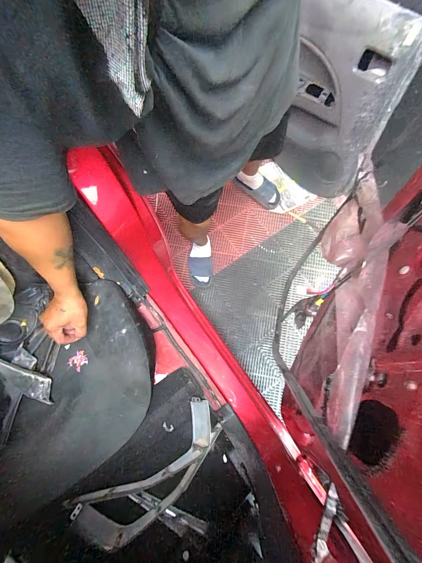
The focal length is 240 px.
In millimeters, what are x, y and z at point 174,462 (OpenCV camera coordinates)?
(-128, 638, 850)

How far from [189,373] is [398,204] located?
768mm

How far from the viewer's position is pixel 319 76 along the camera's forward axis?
0.947m

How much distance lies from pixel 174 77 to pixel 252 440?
84.1 cm

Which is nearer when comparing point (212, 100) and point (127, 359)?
point (212, 100)

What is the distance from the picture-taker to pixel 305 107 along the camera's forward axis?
3.493 feet

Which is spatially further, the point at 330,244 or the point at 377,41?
the point at 377,41

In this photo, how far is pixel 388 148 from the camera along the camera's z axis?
2.994 ft

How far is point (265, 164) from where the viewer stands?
1361 mm

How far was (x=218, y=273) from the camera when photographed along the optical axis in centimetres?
124.4

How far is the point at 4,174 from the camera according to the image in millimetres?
275

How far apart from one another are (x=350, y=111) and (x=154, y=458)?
4.805 feet

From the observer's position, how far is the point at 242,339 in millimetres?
1189

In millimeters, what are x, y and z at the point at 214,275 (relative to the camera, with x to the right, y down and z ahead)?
(19, -30, 1243)

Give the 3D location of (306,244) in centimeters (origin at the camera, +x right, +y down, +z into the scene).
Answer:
(50.4, -19.3, 127.0)

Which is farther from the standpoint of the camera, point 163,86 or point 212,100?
point 212,100

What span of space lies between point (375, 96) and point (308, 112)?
0.282 metres

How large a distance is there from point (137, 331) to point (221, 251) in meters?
0.753

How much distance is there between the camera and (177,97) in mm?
285

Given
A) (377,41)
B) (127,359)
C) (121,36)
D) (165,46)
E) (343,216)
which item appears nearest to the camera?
(121,36)

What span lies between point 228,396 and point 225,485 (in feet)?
1.090

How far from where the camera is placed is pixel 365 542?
15.94 inches

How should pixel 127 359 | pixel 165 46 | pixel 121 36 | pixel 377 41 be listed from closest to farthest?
pixel 121 36
pixel 165 46
pixel 127 359
pixel 377 41
